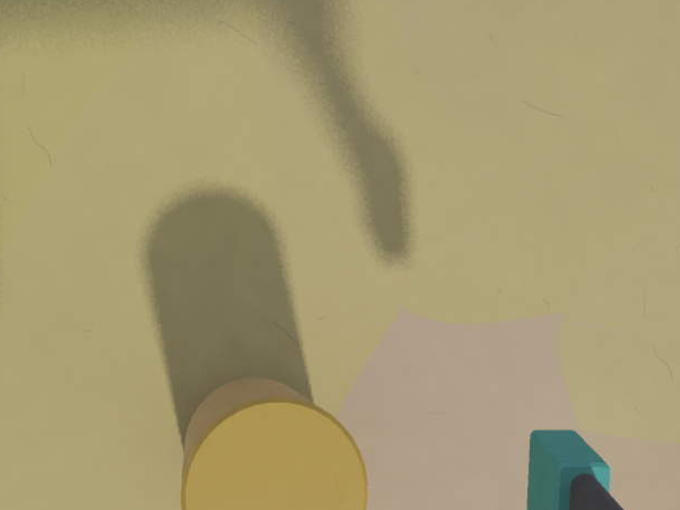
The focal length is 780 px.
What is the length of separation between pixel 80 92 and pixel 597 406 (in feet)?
0.504

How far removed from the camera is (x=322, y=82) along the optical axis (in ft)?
0.653

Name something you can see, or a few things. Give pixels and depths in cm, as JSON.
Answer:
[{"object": "cylinder", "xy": [269, 456], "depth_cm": 13.5}]

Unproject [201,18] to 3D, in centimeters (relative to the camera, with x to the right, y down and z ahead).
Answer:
(-3.5, -6.0, 19.5)

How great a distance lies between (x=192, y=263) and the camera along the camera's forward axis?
189mm

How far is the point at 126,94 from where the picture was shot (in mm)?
190

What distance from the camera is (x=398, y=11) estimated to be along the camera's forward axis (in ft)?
0.671

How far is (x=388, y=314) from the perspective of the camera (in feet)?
0.646

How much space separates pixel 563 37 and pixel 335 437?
0.133 meters

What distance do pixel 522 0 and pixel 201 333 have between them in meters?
0.123

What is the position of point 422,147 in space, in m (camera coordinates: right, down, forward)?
(0.021, -0.028, 0.202)

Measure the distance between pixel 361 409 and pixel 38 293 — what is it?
0.083 meters

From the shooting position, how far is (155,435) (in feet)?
0.603

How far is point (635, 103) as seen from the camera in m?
0.215

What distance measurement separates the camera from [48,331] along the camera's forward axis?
0.181m
